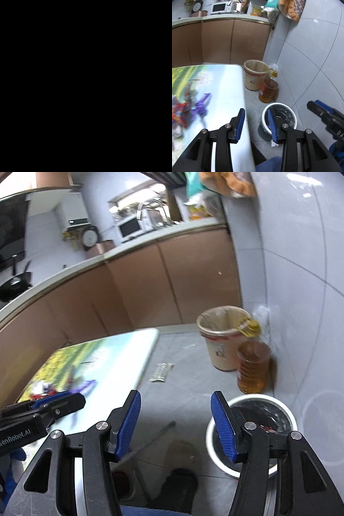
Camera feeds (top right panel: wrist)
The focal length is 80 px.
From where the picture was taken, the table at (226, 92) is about 0.274 meters away.
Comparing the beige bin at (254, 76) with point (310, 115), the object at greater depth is the beige bin at (254, 76).
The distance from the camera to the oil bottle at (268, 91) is 0.744 meters.
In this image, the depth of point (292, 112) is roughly 0.510 meters.
